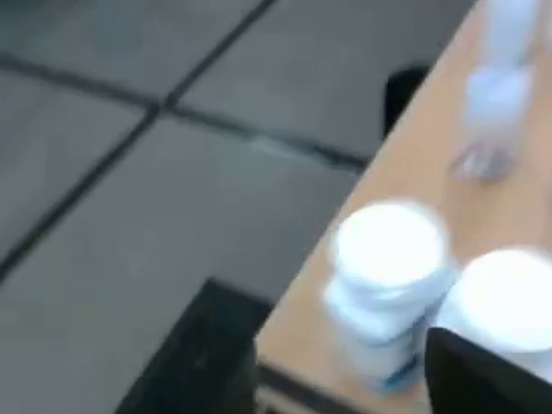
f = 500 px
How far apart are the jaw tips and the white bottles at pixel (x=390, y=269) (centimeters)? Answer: 7.4
